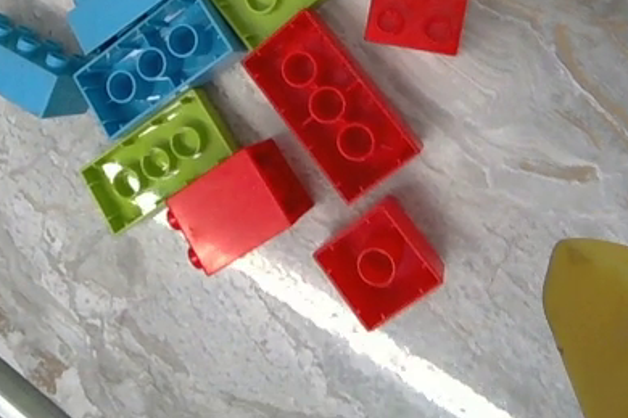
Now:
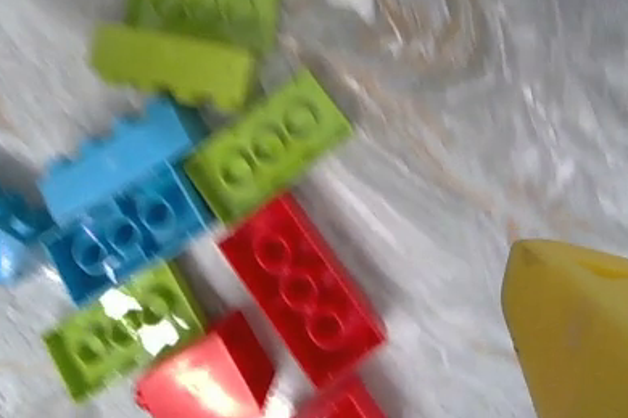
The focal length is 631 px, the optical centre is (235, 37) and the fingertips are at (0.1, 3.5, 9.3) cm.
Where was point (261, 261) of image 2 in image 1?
[288, 79]
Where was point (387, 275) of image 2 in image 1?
[425, 97]
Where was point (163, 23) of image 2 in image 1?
out of view
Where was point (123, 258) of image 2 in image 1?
[153, 89]
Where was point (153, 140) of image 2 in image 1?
out of view
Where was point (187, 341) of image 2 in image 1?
[217, 164]
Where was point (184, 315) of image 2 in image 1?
[215, 144]
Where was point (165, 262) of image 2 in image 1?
[193, 90]
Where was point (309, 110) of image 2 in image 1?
out of view
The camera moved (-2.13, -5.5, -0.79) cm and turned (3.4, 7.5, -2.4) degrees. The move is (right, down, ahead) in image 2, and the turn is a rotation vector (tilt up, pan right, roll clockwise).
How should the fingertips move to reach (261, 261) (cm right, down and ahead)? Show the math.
Same point in image 1: (288, 79)
Lens distortion: small
With the camera's turn undone = (288, 79) rotated by (-3.4, -7.5, 2.4) degrees = (203, 117)
Parallax in y = 117 - 261 = -144 px
Pixels from centre = 117 - 37 = 80 px
Depth = (focal length · move down - pixels from centre · move ahead) / parallax = (631 · (-5.5) - 80 · (-0.79)) / (-144) = (-3470.5 - (-63.2)) / (-144) = -3407.3 / (-144) = 23.7 cm
Right of the camera = (x - centre x) · depth / focal length = (261 - 235) · 23.7 / 631 = 1.0 cm
Down from the camera = (y - centre y) · depth / focal length = (261 - 37) · 23.7 / 631 = 8.4 cm
Offset = (right, down, depth) - fingertips = (1.0, 8.4, 23.7) - (0.1, 3.5, 9.3) = (0.9, 4.9, 14.4) cm
If I closed now, would that point be between the fingertips? no
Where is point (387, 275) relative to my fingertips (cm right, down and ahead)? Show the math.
Same point in image 1: (425, 97)
Lens distortion: small
With the camera's turn undone = (425, 97) rotated by (-3.4, -7.5, 2.4) degrees = (336, 139)
Parallax in y = 139 - 275 = -136 px
Pixels from centre = 139 - 37 = 102 px
Depth = (focal length · move down - pixels from centre · move ahead) / parallax = (631 · (-5.5) - 102 · (-0.79)) / (-136) = (-3470.5 - (-80.58)) / (-136) = -3389.92 / (-136) = 24.9 cm
Right of the camera = (x - centre x) · depth / focal length = (387 - 235) · 24.9 / 631 = 6.0 cm
Down from the camera = (y - centre y) · depth / focal length = (275 - 37) · 24.9 / 631 = 9.4 cm
Offset = (right, down, depth) - fingertips = (6.0, 9.4, 24.9) - (0.1, 3.5, 9.3) = (5.9, 5.9, 15.6) cm
If I closed now, would that point be between the fingertips? no
